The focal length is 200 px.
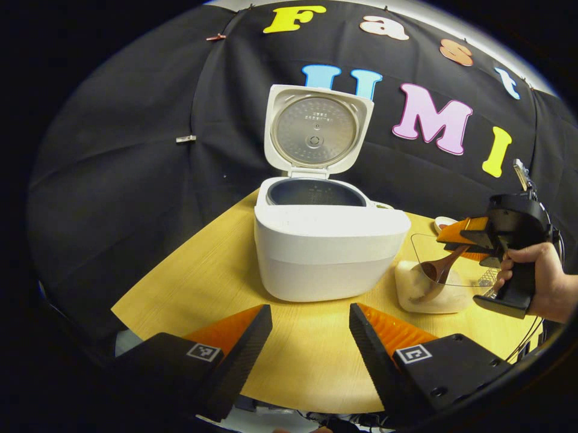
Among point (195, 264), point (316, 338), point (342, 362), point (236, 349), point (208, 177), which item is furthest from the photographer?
point (208, 177)

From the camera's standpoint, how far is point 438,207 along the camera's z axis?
673 mm

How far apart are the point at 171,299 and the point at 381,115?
922 mm

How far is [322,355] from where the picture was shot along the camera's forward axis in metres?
0.216

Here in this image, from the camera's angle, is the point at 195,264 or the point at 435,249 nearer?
the point at 195,264

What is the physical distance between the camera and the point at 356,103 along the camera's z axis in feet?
1.135

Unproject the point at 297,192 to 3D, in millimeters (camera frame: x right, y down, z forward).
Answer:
(19, -66, 464)

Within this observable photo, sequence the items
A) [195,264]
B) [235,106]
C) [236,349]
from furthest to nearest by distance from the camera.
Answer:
[235,106] > [195,264] > [236,349]

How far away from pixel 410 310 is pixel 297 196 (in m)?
0.385

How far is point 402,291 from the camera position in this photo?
11.77 inches

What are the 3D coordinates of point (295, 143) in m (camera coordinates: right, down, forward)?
(0.013, -0.197, 0.427)

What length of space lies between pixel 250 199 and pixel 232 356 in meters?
0.639

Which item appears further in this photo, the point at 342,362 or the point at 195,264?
the point at 195,264

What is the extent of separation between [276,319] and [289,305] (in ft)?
0.125

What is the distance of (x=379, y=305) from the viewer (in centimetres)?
30.4

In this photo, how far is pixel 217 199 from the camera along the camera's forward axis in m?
0.898

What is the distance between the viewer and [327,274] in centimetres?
25.2

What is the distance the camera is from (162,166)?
0.652 meters

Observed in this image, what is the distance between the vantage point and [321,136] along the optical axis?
0.417 m

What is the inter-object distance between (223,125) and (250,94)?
0.648 feet

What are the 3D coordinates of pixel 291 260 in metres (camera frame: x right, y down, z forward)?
(0.002, 0.061, 0.233)

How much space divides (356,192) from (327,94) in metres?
0.265

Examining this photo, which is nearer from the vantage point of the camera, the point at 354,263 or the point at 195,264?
the point at 354,263
